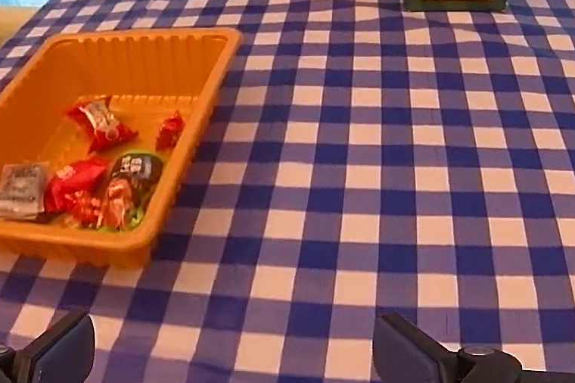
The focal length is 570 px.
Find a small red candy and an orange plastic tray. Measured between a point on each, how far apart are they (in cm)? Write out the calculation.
Small red candy: pixel (94, 115), depth ≈ 50.9 cm
Orange plastic tray: pixel (157, 73), depth ≈ 56.2 cm
Difference across the image ≈ 7.1 cm
Depth difference = 56.2 - 50.9 = 5.3 cm
Distance = sqrt(difference across the image^2 + depth difference^2) = sqrt(7.1^2 + 5.3^2) = 8.9 cm
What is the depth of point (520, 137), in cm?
45.3
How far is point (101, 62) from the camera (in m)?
0.570
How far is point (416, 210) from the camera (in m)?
0.415
